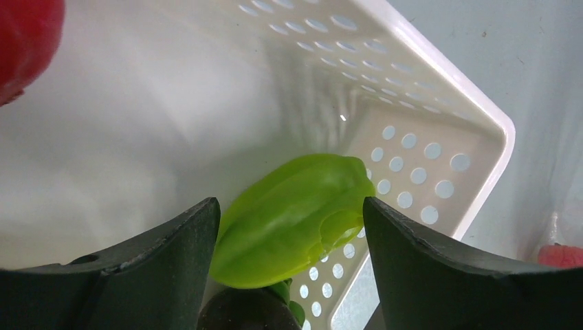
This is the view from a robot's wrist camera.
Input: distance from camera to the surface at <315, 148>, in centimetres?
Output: 18.4 cm
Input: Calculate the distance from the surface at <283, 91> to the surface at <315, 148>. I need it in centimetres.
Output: 4.3 cm
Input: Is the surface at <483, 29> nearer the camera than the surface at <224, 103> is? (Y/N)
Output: N
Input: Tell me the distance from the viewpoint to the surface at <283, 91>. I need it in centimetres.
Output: 15.9 cm
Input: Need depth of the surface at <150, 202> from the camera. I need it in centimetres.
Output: 15.2 cm
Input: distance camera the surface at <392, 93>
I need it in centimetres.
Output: 14.1 cm
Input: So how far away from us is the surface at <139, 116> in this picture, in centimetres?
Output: 13.4 cm
